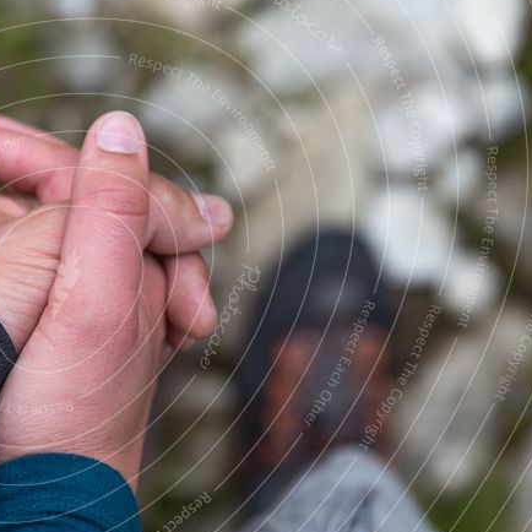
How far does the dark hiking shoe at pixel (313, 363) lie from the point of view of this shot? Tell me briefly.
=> The dark hiking shoe at pixel (313, 363) sits about 112.8 cm away.
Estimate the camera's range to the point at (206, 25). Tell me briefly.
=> Depth: 113.0 cm.
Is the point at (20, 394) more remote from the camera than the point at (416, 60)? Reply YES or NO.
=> NO
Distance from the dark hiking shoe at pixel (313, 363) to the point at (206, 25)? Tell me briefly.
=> 26.8 cm or so.
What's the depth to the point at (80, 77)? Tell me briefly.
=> 114.1 cm, roughly.
